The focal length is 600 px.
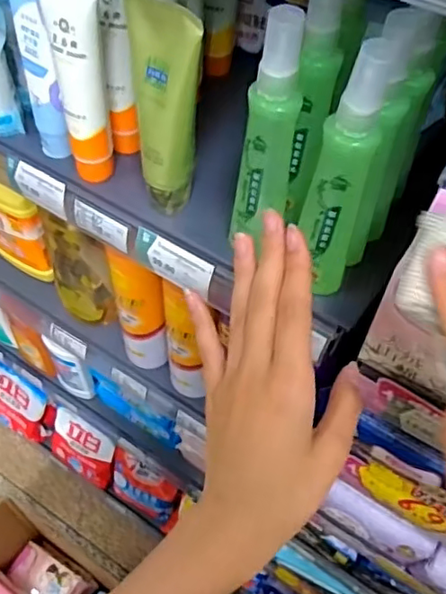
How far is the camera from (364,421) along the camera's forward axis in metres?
0.50

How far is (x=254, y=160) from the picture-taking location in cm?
39.9

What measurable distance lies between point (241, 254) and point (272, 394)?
0.08 metres

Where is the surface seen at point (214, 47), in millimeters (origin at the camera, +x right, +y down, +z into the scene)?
(-9, -224, 564)

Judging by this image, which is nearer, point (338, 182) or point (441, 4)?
point (441, 4)

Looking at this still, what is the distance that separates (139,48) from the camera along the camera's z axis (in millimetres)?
402

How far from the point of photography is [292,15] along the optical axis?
335 millimetres

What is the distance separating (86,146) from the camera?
488mm

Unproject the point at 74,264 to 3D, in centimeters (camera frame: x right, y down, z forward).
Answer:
(-18.0, -3.9, 71.7)

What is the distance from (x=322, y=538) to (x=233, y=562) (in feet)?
1.98

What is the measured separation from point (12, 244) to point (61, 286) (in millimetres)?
94

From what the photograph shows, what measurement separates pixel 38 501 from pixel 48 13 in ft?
4.29

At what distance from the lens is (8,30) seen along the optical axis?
467 mm

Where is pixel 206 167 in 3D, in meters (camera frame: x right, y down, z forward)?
(-0.015, -0.111, 0.531)

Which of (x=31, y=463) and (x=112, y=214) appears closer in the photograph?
(x=112, y=214)

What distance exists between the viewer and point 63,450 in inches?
53.14

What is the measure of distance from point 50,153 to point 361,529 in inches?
20.49

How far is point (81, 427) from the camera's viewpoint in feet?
4.28

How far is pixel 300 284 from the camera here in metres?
0.31

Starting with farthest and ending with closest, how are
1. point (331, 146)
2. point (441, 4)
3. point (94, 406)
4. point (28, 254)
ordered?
point (94, 406)
point (28, 254)
point (331, 146)
point (441, 4)

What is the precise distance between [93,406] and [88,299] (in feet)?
1.41

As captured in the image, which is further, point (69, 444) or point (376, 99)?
point (69, 444)

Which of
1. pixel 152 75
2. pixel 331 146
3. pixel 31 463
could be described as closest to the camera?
pixel 331 146
